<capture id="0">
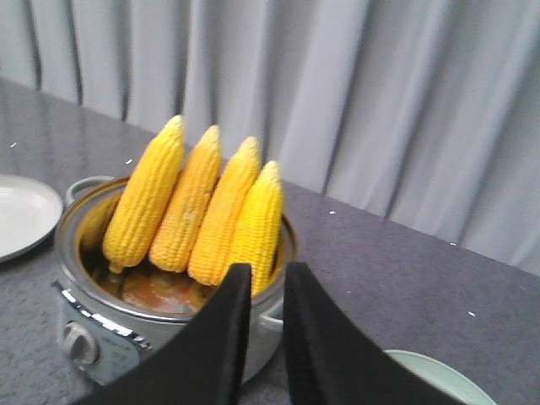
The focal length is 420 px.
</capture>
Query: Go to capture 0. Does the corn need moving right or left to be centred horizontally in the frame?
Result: Right
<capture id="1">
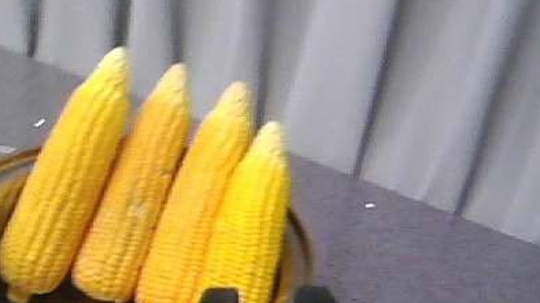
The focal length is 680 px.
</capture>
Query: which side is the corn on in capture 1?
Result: Left
